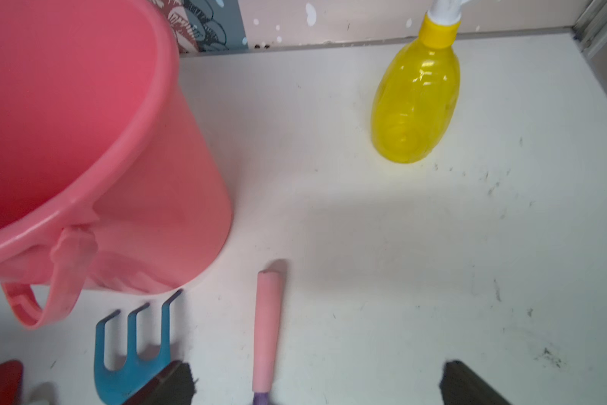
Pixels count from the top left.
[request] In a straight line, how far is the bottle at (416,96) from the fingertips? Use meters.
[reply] My estimate: 0.248m.
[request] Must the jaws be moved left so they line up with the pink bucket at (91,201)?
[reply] Yes.
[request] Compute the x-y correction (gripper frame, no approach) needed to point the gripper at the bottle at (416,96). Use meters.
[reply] It's 0.094m to the right and 0.082m up.
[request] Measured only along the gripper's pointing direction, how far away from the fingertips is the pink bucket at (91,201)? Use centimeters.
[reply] Roughly 4.9cm ahead of the tips.
